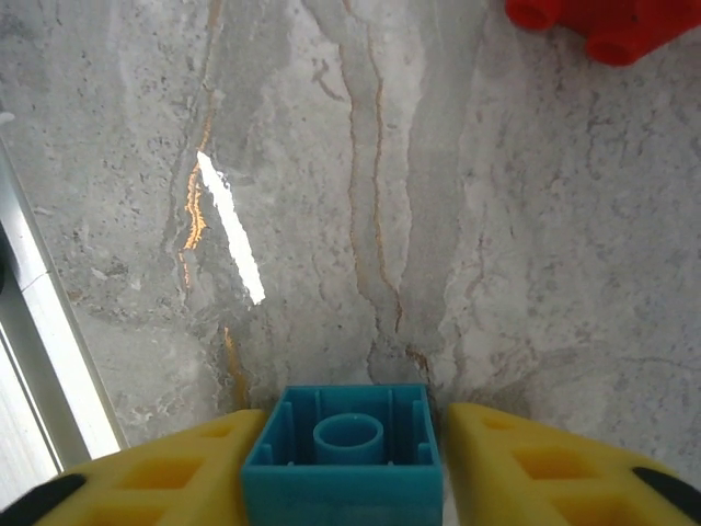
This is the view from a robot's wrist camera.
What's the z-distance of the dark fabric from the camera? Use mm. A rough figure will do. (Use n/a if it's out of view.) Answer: n/a
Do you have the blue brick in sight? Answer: Yes
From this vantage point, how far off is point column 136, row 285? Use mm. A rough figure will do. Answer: 97 mm
